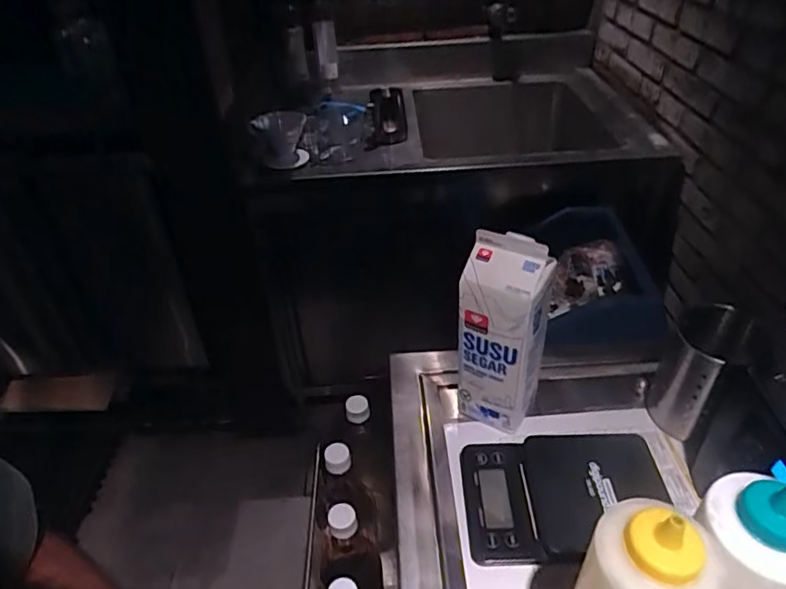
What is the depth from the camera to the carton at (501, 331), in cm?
57.8
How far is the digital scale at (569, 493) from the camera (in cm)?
54.3
